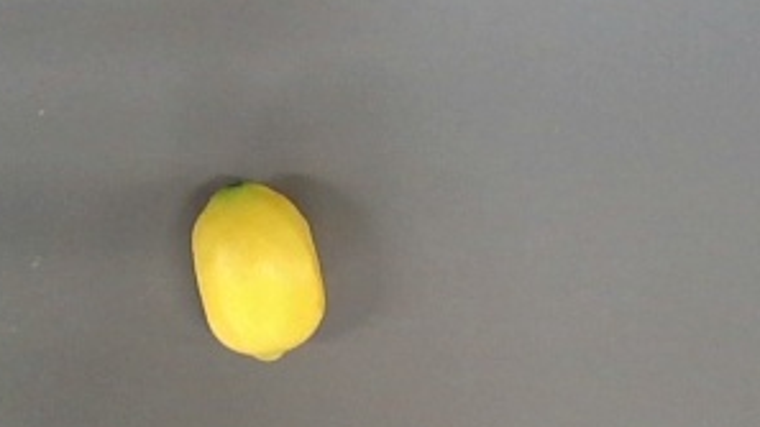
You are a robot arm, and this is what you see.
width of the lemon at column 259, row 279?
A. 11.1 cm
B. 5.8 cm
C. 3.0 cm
B
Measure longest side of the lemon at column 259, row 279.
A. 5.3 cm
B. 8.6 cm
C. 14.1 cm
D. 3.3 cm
B
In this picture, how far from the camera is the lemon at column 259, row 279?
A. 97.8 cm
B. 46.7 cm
B
